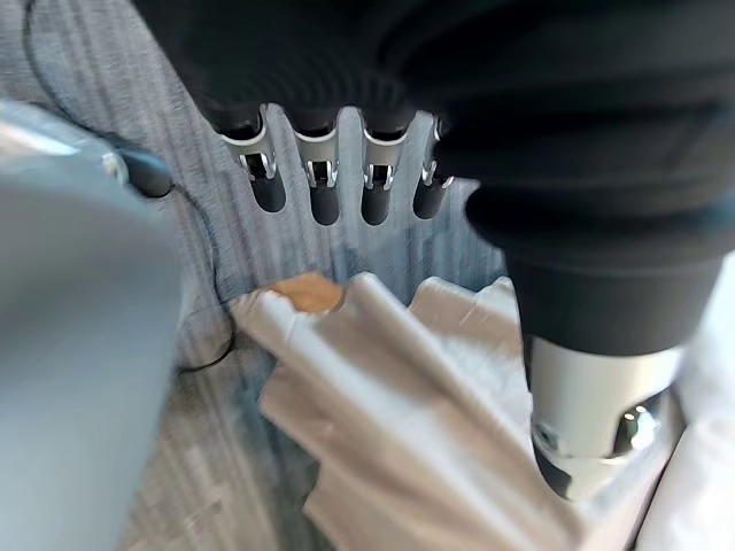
Let me know whether the surface at [456, 105] is farther from the camera than 3 centimetres. Return a boolean. true
Given the surface at [316, 201] and the surface at [211, 79], return the one closer to the camera. Answer in a sentence. That would be the surface at [211, 79].
How far off is the surface at [222, 227] from whoever took this picture (cm)? No need to be exact. Tell me briefly. About 59 centimetres from the camera.
Find the depth of the surface at [214, 77]. I need it in cm. No need to be exact. Answer in a sentence. It's roughly 7 centimetres from the lens.
Give me the depth of the surface at [562, 378]. I need it in cm. No need to be exact. Tell me briefly. 8 centimetres.
Determine whether the surface at [542, 270] is positioned at a distance of less than 3 centimetres from the camera. Return a boolean. false
